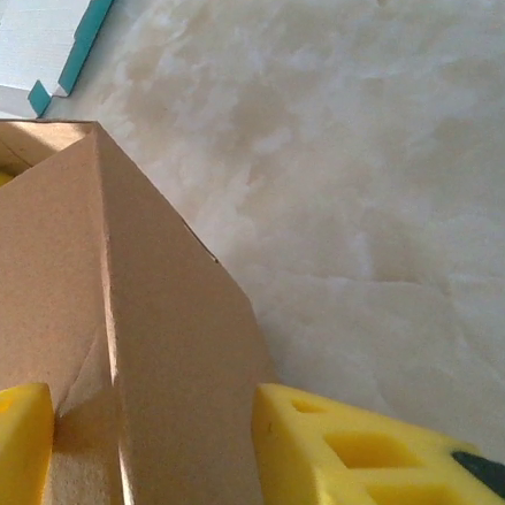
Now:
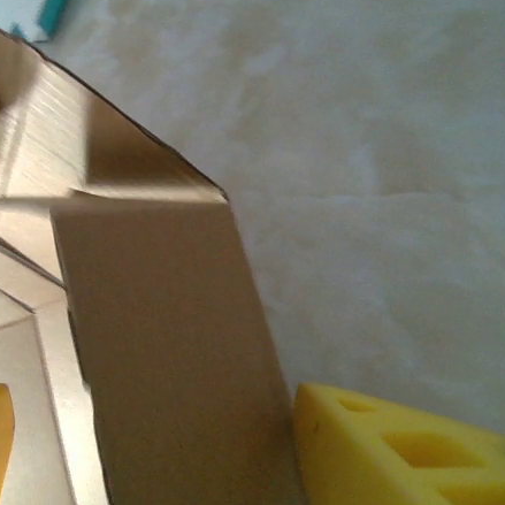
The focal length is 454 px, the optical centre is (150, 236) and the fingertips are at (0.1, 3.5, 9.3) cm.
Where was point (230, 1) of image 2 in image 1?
[241, 80]
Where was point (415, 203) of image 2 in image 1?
[406, 291]
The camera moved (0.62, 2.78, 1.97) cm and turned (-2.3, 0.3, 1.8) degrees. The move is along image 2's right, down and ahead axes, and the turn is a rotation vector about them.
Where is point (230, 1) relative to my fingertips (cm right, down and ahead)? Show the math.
Match in image 1: (241, 80)
Lens distortion: small
Corrected for the turn = (241, 80) rotated by (2.3, -0.3, -1.8) degrees = (235, 57)
Parallax in y = 57 - 1 = 56 px
Pixels from centre = 57 - 236 = -179 px
Depth = (focal length · move down - pixels from centre · move ahead) / parallax = (454 · 2.78 - (-179) · 1.97) / 56 = (1262.12 - (-352.63)) / 56 = 1614.75 / 56 = 28.8 cm
Right of the camera = (x - centre x) · depth / focal length = (230 - 150) · 28.8 / 454 = 5.1 cm
Down from the camera = (y - centre y) · depth / focal length = (1 - 236) · 28.8 / 454 = -14.9 cm
From the fingertips = (right, down, depth) - fingertips = (5.1, -14.9, 28.8) - (0.1, 3.5, 9.3) = (5.0, -18.4, 19.5) cm
Between the fingers? no
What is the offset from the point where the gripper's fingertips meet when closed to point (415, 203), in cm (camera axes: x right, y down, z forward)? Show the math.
Match in image 1: (406, 291)
Lens distortion: small
Corrected for the turn = (406, 291) rotated by (2.3, -0.3, -1.8) degrees = (403, 264)
Parallax in y = 264 - 203 = 61 px
Pixels from centre = 264 - 236 = 28 px
Depth = (focal length · move down - pixels from centre · move ahead) / parallax = (454 · 2.78 - 28 · 1.97) / 61 = (1262.12 - 55.16) / 61 = 1206.96 / 61 = 19.8 cm
Right of the camera = (x - centre x) · depth / focal length = (415 - 150) · 19.8 / 454 = 11.6 cm
Down from the camera = (y - centre y) · depth / focal length = (203 - 236) · 19.8 / 454 = -1.4 cm
From the fingertips = (right, down, depth) - fingertips = (11.6, -1.4, 19.8) - (0.1, 3.5, 9.3) = (11.5, -4.9, 10.5) cm
Between the fingers? no
